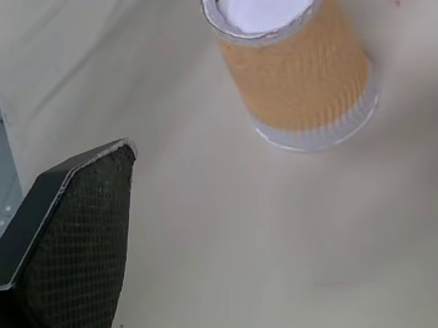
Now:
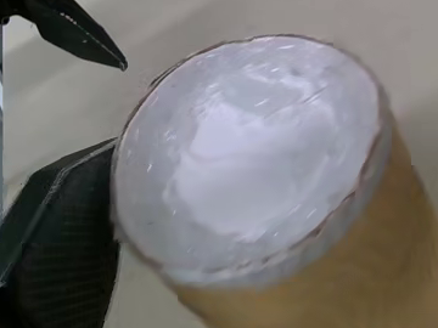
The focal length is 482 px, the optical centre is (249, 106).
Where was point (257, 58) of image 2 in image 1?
moved
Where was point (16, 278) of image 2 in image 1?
on the gripper
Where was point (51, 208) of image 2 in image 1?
on the gripper
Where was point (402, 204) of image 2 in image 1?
on the gripper
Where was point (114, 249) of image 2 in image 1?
on the gripper
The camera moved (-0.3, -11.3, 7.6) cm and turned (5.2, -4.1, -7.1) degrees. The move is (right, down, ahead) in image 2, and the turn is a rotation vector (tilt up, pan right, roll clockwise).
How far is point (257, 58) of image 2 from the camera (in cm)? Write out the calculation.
Match in image 1: it moved, so can't triangulate
Depth by eye ≈ 9.9 cm
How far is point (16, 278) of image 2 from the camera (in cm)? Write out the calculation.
Match in image 1: it moves with the camera, so can't triangulate
Depth by eye ≈ 5.9 cm
